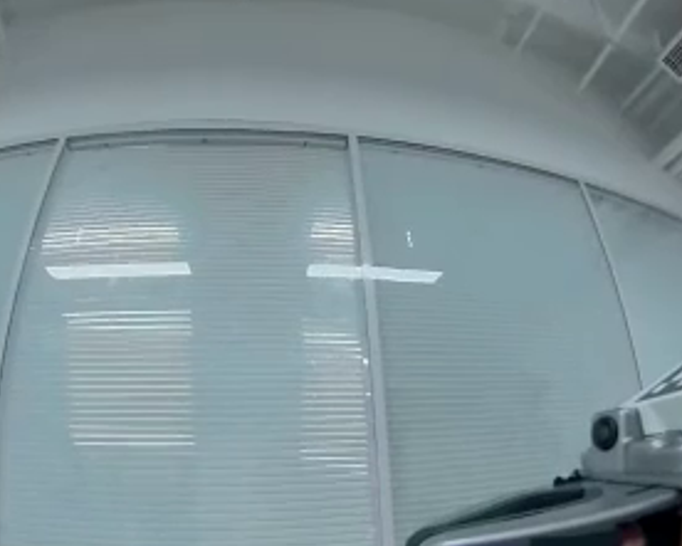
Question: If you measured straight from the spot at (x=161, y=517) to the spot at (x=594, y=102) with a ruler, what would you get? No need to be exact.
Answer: Around 313 centimetres.

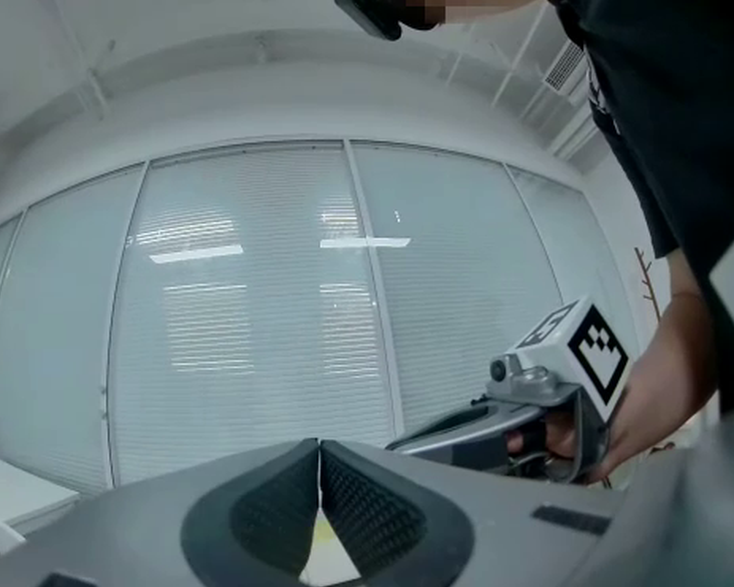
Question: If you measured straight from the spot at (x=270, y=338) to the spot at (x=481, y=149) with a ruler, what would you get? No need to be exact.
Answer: Around 184 centimetres.

